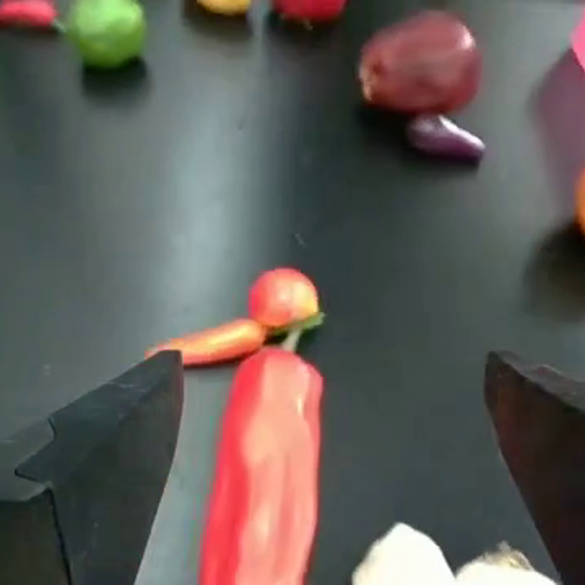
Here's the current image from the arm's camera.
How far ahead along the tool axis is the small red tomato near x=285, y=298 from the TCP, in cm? 13
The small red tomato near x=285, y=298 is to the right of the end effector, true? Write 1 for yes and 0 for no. 0
